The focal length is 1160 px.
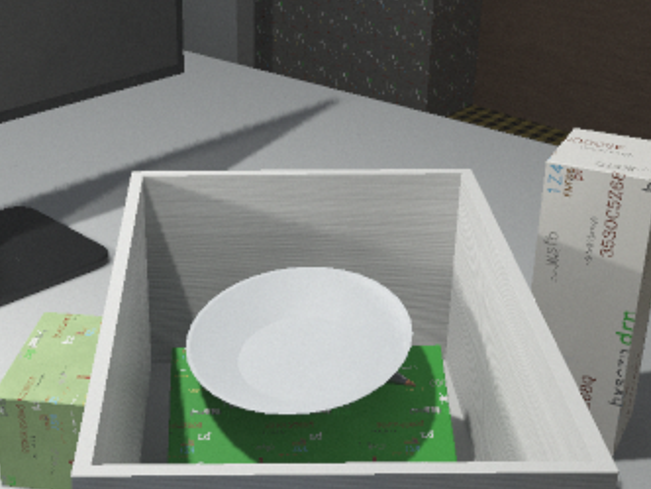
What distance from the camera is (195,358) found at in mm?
796

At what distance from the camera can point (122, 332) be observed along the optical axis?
70.9 cm

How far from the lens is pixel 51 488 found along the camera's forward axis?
798mm

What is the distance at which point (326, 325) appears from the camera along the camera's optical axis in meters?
0.843

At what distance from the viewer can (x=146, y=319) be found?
0.896 meters

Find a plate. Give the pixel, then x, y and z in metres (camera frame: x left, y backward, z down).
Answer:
(299, 340), at (0.019, -0.831, 0.069)

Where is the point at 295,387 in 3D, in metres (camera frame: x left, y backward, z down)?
(0.021, -0.791, 0.098)

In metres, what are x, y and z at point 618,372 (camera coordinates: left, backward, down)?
(-0.203, -0.826, 0.089)

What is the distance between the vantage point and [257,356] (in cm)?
82.0

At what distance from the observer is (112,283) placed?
2.352ft

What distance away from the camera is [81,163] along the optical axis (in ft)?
4.416

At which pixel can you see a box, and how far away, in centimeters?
[46, 403], 76.7 centimeters
